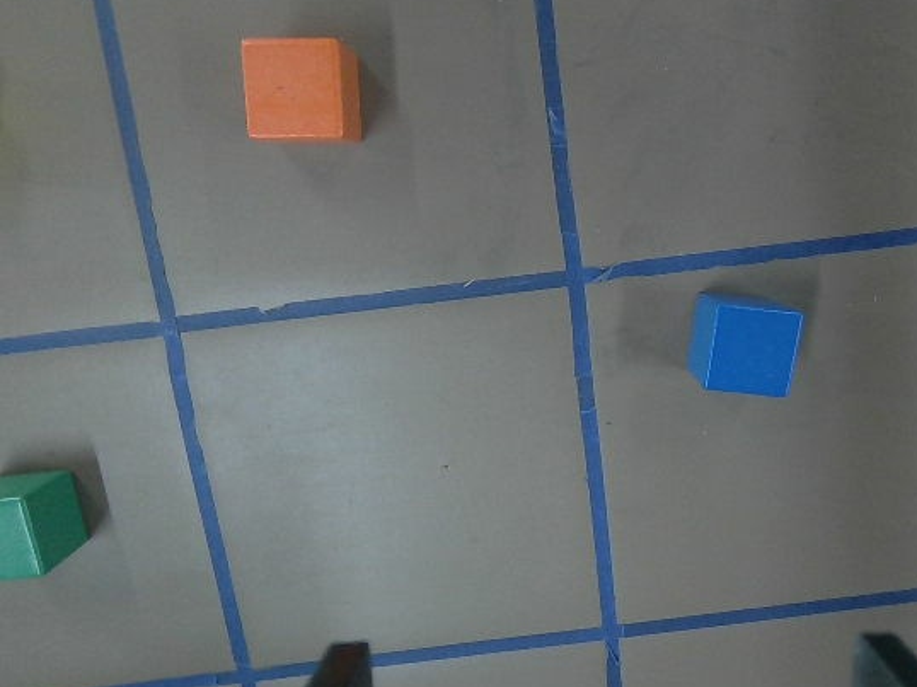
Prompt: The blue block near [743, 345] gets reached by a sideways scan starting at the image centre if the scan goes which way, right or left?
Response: Right

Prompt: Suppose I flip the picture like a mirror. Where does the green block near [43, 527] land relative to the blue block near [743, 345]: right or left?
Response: Right

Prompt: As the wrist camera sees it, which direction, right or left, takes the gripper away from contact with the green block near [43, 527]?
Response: Right

